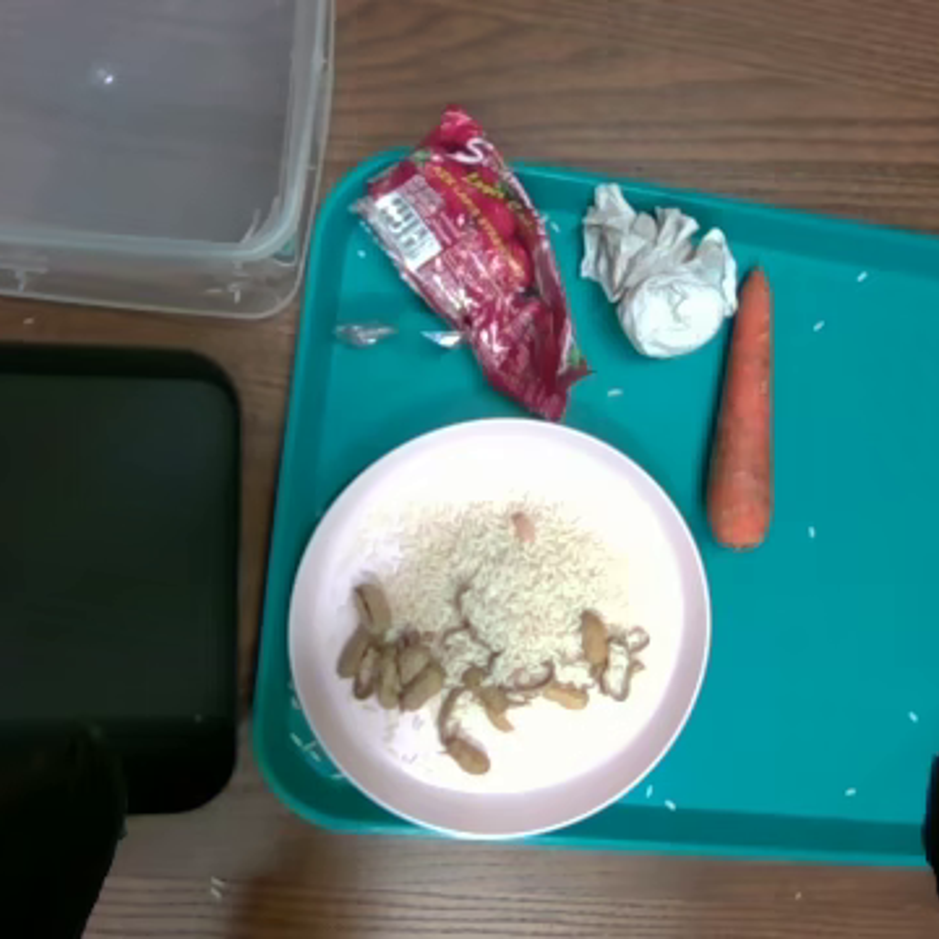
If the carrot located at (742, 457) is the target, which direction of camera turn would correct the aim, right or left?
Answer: right
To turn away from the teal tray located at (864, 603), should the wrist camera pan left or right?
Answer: left
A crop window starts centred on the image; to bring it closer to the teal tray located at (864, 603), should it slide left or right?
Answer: right
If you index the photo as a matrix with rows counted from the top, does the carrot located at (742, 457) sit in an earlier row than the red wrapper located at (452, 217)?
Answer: no
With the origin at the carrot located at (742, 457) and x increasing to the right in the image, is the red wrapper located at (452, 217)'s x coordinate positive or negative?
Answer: negative
